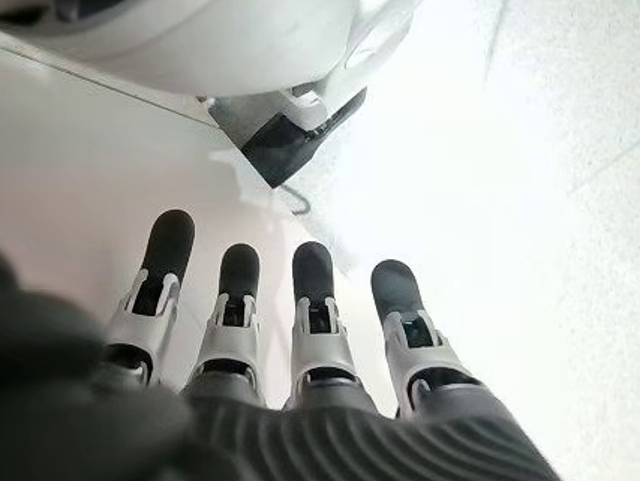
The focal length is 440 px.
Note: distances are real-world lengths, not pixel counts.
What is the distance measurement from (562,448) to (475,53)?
0.456 metres

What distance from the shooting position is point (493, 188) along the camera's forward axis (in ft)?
1.768

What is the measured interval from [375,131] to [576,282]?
0.903 ft

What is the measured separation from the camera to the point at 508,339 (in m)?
0.551

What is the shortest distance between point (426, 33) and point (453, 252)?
0.789 feet

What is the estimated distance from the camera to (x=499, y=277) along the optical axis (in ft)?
1.793

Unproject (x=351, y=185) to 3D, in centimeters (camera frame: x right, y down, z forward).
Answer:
(3.5, -6.4, 54.3)

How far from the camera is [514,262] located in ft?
1.787

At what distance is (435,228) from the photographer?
0.545 metres

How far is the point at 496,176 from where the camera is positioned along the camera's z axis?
0.538m

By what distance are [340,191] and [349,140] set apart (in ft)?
0.192

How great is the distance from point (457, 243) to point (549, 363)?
17.0 centimetres

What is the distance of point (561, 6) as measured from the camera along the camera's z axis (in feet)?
1.717

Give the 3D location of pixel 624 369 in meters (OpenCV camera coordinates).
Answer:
(0.330, 0.144, 0.550)

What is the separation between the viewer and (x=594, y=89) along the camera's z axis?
1.736 ft

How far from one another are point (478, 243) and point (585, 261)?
109mm

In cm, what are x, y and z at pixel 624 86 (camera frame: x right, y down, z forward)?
(30.6, -15.7, 52.8)

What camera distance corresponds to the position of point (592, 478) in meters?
0.560
